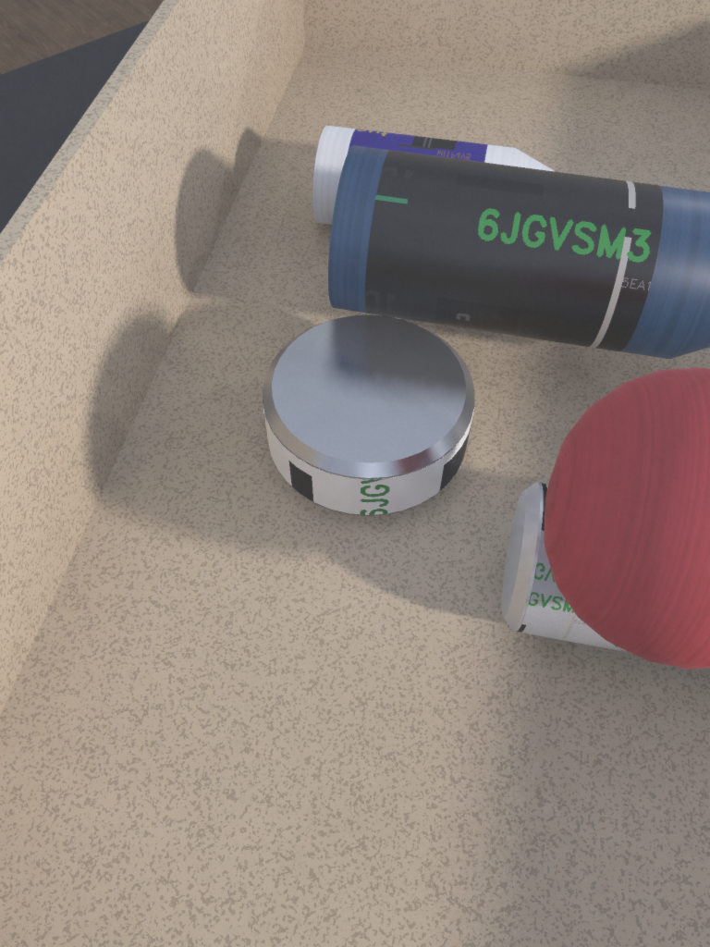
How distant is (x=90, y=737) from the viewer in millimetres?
268

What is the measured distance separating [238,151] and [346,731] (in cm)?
31.0

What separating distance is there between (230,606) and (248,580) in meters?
0.012

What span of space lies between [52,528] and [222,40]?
0.810 feet

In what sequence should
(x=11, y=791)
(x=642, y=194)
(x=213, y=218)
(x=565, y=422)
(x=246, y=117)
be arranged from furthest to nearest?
(x=246, y=117) > (x=213, y=218) > (x=565, y=422) > (x=642, y=194) > (x=11, y=791)

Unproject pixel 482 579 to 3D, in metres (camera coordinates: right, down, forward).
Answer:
(0.049, 0.041, 0.302)

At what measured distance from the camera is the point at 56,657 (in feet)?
0.931

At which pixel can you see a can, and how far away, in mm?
(368, 414), 303 mm

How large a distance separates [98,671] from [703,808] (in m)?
0.210

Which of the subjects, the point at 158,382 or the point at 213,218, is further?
the point at 213,218

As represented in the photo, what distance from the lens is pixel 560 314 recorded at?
30.2cm

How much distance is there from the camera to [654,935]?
23.5 centimetres

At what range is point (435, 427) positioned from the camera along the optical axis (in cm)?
30.0

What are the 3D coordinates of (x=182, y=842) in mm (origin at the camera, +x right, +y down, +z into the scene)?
(-55, 117, 249)

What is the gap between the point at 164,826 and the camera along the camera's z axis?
0.252 m

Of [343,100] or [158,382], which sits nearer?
[158,382]

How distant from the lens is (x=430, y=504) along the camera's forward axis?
322mm

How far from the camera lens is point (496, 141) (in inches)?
18.33
